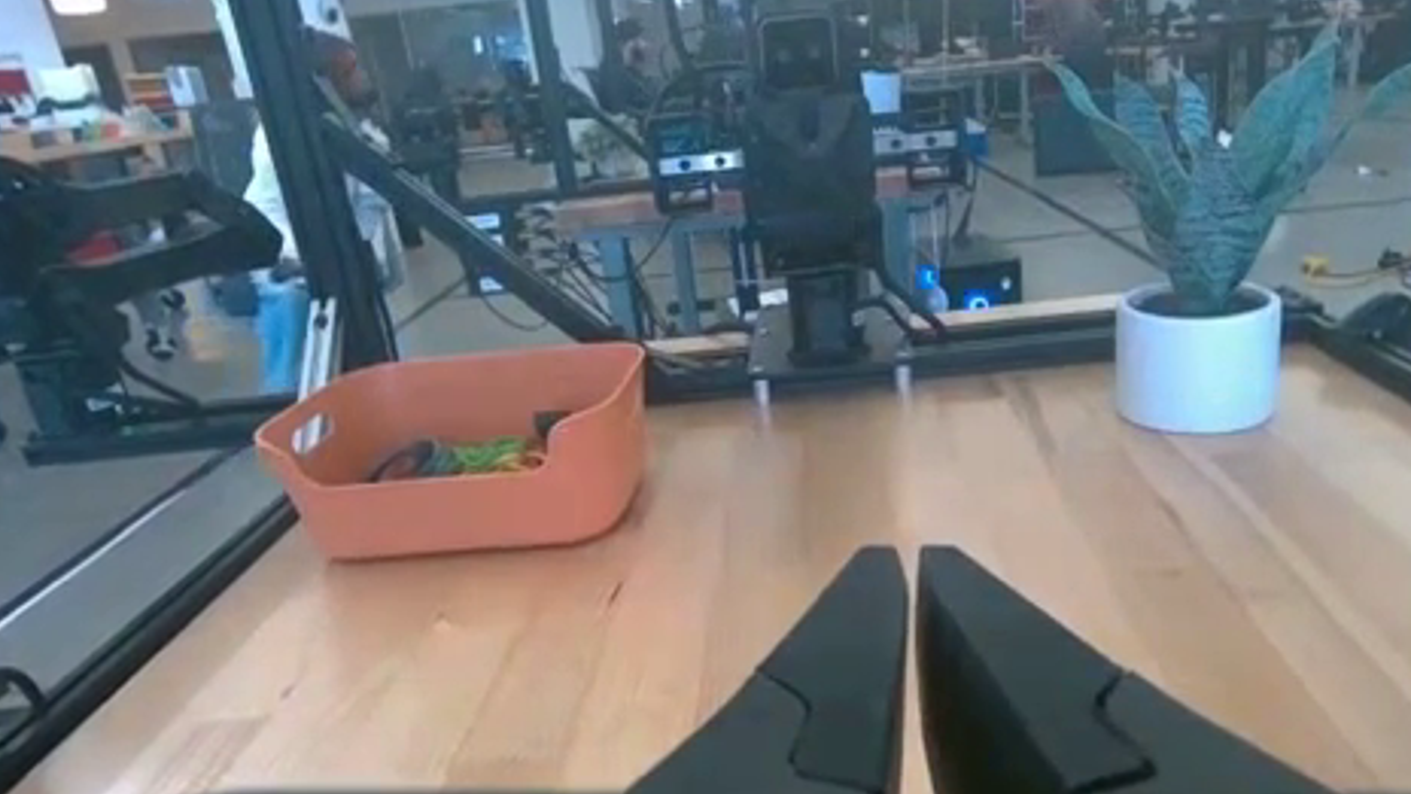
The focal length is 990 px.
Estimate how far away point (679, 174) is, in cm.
60.8
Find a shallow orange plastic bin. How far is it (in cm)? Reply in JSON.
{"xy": [463, 400], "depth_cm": 65.0}
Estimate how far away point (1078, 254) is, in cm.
356.4
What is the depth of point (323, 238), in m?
0.718
